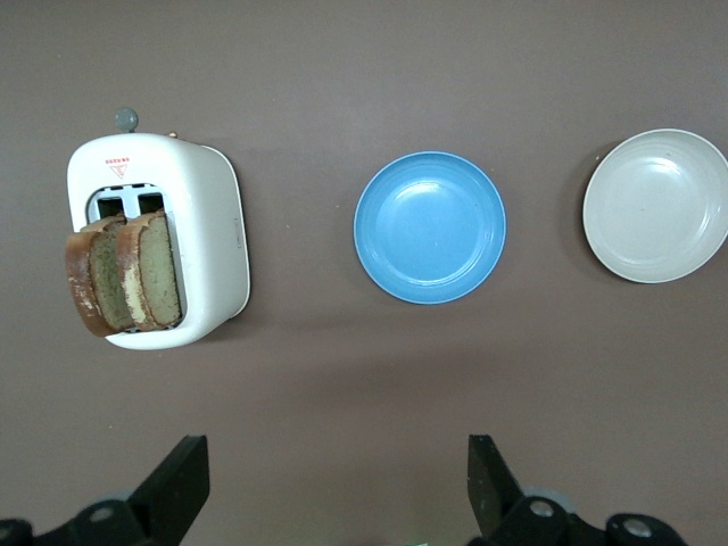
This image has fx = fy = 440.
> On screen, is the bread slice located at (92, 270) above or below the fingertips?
above
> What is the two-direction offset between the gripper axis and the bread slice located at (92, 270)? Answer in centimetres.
left: 23.2 centimetres, up: 4.9 centimetres
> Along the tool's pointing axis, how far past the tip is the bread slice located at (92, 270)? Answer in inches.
around 8.9 inches
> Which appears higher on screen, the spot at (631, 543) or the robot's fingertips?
the robot's fingertips
